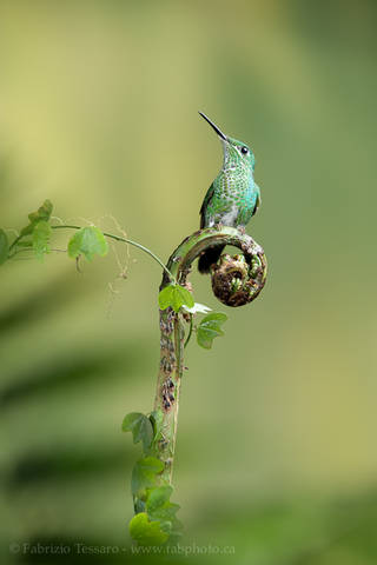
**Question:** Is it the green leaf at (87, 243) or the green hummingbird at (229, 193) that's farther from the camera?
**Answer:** The green hummingbird.

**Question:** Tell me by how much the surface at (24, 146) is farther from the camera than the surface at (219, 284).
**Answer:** 28 cm.

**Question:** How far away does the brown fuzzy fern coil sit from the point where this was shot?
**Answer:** 55 cm.

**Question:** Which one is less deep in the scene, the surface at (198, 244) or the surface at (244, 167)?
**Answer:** The surface at (198, 244).

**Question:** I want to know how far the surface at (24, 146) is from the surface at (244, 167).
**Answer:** 27 cm.

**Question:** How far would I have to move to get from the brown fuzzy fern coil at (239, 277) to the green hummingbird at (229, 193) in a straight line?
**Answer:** 8 cm.

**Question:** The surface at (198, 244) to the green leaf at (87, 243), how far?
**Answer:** 7 cm.

